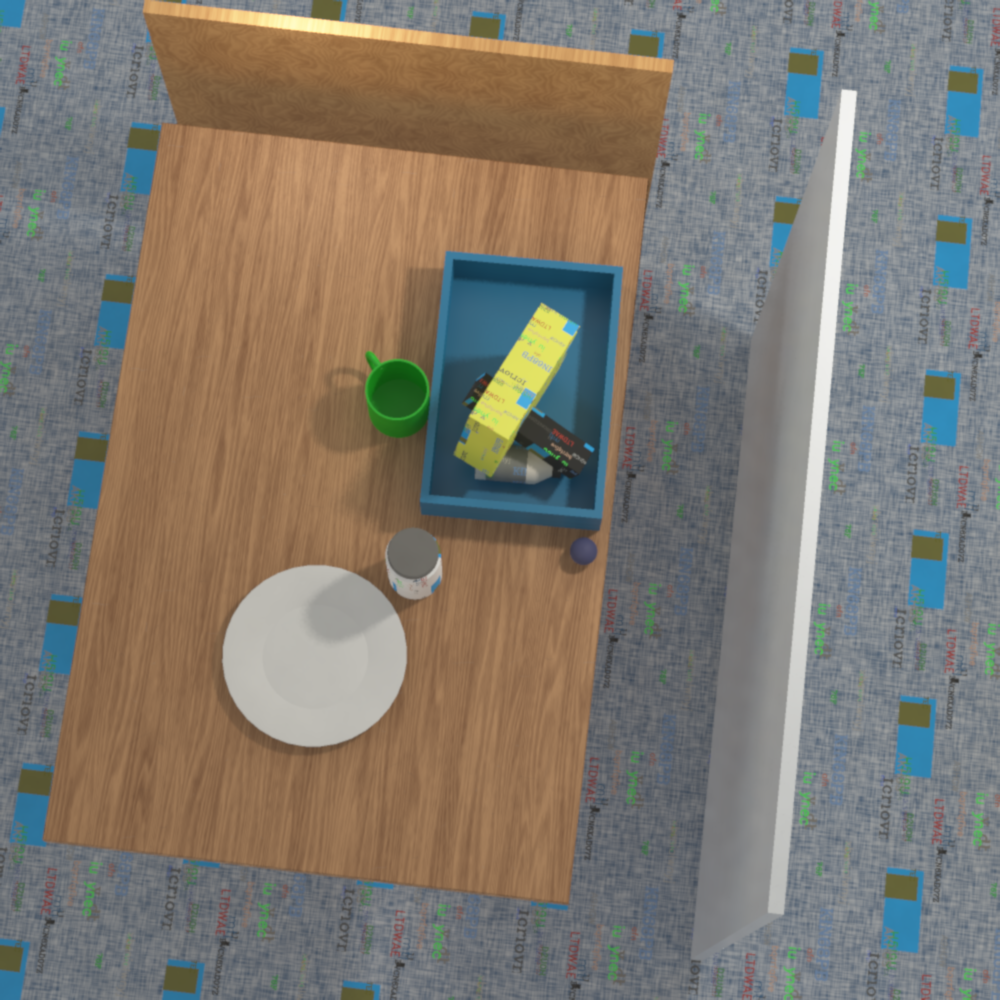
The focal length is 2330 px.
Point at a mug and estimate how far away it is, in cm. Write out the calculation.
Pixel: (397, 396)
Edge pixels: (397, 359), (397, 437)
Size in the image = 437 - 359 = 78 px
Actual size ≈ 11.3 cm
Distance from the camera = focal length * actual size / size in the image = 2330 * 11.3 / 78 = 337.6 cm
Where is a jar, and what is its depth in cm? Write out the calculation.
Pixel: (414, 563)
Edge pixels: (386, 563), (441, 563)
Size in the image = 441 - 386 = 55 px
Actual size ≈ 7.6 cm
Distance from the camera = focal length * actual size / size in the image = 2330 * 7.6 / 55 = 322.0 cm
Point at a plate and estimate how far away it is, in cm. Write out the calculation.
Pixel: (314, 655)
Edge pixels: (223, 655), (405, 655)
Size in the image = 405 - 223 = 182 px
Actual size ≈ 25.9 cm
Distance from the camera = focal length * actual size / size in the image = 2330 * 25.9 / 182 = 331.6 cm
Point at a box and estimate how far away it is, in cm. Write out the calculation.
Pixel: (515, 389)
Edge pixels: (469, 463), (562, 316)
Size in the image = sqrt((562 - 469)^2 + (463 - 316)^2) = 174 px
Actual size ≈ 25.0 cm
Distance from the camera = focal length * actual size / size in the image = 2330 * 25.0 / 174 = 334.8 cm
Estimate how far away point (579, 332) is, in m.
3.454
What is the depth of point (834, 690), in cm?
406.1
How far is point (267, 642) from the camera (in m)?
3.335
